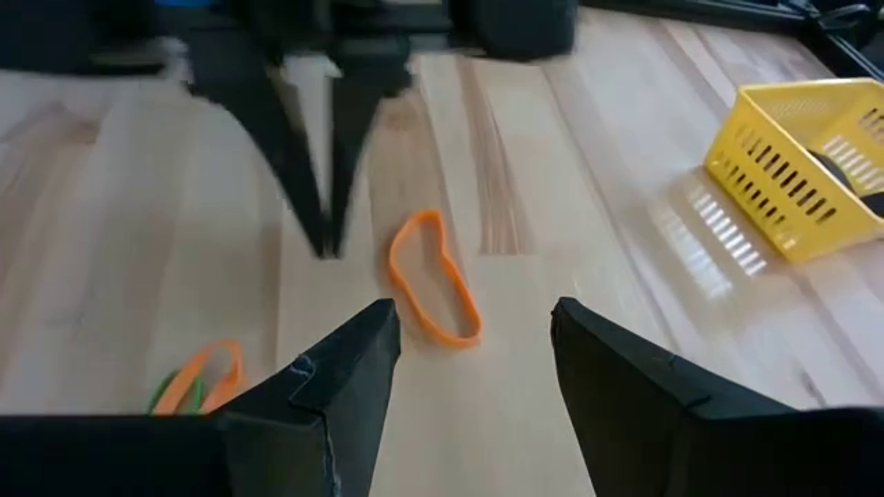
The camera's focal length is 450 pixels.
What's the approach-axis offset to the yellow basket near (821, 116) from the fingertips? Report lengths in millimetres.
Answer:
250
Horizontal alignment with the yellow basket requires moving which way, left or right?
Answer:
right
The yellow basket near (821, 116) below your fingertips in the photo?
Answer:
no
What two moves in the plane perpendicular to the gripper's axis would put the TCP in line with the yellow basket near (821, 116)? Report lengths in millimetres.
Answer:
right by 272 / up by 29
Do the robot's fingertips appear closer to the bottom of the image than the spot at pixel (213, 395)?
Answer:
no
